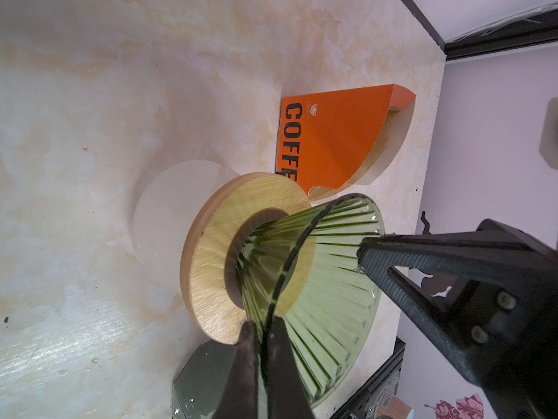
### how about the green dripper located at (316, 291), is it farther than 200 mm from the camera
no

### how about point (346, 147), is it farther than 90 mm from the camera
yes

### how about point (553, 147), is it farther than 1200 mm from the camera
no

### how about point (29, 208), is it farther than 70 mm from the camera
yes

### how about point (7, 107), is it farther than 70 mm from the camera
yes

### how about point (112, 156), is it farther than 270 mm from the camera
no

